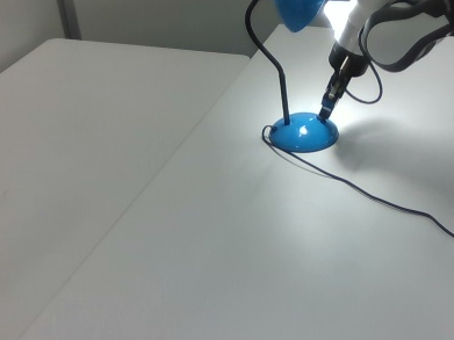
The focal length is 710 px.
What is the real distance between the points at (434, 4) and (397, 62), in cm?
10.5
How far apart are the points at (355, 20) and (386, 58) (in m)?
0.137
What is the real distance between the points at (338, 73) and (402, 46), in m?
0.220
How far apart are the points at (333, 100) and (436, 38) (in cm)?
28.1
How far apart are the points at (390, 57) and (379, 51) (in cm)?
2.0
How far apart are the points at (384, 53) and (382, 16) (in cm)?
5.6
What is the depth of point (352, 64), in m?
1.267
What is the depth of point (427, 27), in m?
1.050
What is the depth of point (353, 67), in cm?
127.3
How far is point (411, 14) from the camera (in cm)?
105.7
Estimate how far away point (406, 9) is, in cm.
106.5
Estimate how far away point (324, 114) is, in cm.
139.3
